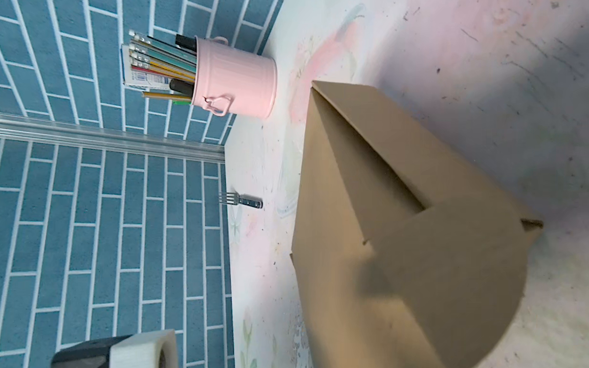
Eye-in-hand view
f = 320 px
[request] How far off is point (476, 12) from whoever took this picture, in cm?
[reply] 20.3 centimeters
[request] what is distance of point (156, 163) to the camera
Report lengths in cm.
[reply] 85.0 centimeters
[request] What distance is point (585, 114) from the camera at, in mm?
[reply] 139 millimeters
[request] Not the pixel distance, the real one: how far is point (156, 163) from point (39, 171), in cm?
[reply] 21.6 centimeters
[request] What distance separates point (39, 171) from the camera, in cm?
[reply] 75.0 centimeters
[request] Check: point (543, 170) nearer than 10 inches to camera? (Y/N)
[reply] Y
